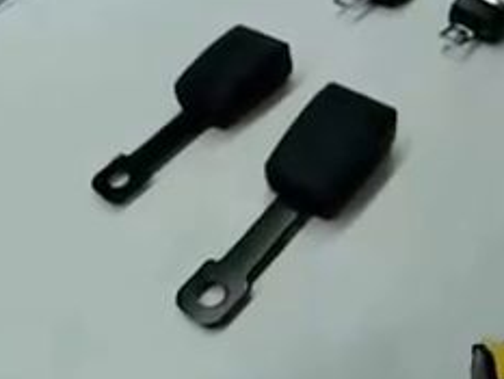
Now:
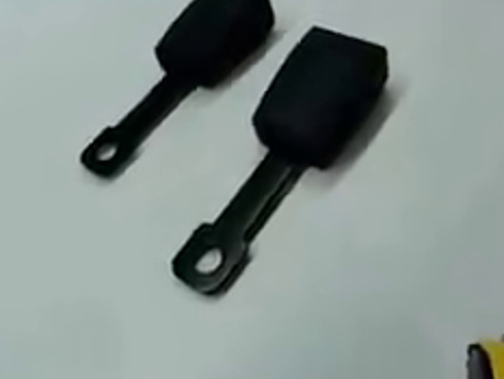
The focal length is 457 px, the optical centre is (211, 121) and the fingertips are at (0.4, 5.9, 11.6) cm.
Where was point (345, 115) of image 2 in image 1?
[353, 170]
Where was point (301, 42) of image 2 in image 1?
[317, 96]
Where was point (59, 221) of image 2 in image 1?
[64, 242]
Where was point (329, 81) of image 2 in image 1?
[341, 137]
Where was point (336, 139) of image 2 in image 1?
[342, 192]
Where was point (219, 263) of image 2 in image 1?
[222, 298]
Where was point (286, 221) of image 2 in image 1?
[289, 265]
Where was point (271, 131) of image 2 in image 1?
[281, 178]
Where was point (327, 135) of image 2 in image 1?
[334, 187]
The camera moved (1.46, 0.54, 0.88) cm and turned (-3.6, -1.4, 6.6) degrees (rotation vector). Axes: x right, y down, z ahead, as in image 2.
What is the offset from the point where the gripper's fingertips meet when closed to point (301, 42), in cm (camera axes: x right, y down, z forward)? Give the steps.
Same point in image 1: (317, 96)
Lens distortion: small
Corrected for the turn = (317, 96) rotated by (3.6, 1.4, -6.6) degrees = (324, 54)
Disparity in x = 324 - 301 = 23 px
Pixels from centre = 324 - 211 = 113 px
Depth = (focal length * move right - pixels from centre * move ahead) / disparity = (457 * 1.46 - 113 * 0.88) / 23 = (667.22 - 99.44) / 23 = 567.78 / 23 = 24.7 cm
Right of the camera ≈ 5.0 cm
Down from the camera ≈ -4.4 cm
From the fingertips = (right, down, depth) - fingertips = (5.0, -4.4, 24.7) - (0.4, 5.9, 11.6) = (4.6, -10.3, 13.1) cm
Between the fingers? no
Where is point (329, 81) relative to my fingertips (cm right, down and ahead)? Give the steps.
Same point in image 1: (341, 137)
Lens distortion: small
Corrected for the turn = (341, 137) rotated by (3.6, 1.4, -6.6) degrees = (353, 93)
Disparity in x = 353 - 329 = 24 px
Pixels from centre = 353 - 211 = 142 px
Depth = (focal length * move right - pixels from centre * move ahead) / disparity = (457 * 1.46 - 142 * 0.88) / 24 = (667.22 - 124.96) / 24 = 542.26 / 24 = 22.6 cm
Right of the camera ≈ 6.0 cm
Down from the camera ≈ -2.0 cm
From the fingertips = (right, down, depth) - fingertips = (6.0, -2.0, 22.6) - (0.4, 5.9, 11.6) = (5.6, -7.9, 11.0) cm
Between the fingers? no
